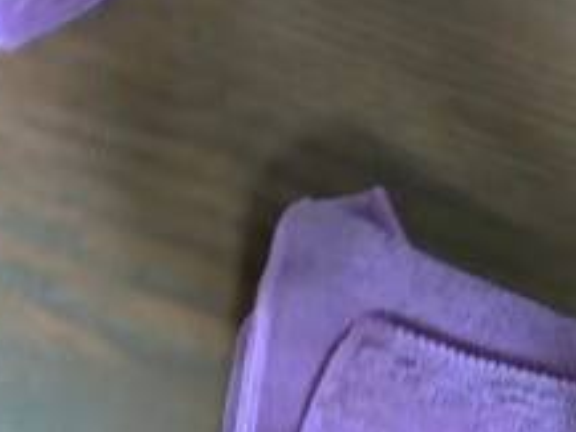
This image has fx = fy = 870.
**the depth at point (75,117)? [m] No need to be exact.**
Measured from the camera, point (75,117) is 0.26 m away.

**How far does the camera sit from point (144,340)? [m] No need to be exact.**
Seen from the camera, point (144,340) lies at a depth of 0.26 m.

**I need to know: is point (27,359) over 0.5 m from the camera?**
No.

**What distance separates point (364,72) from the camera? [m] No need to be exact.**
In camera coordinates, point (364,72) has a depth of 0.29 m.

**am i right that point (452,86) is further from camera than point (272,404)**
Yes.

**Determine whether point (532,388) is located at a distance greater than 0.1 m from the camera.**
Yes.

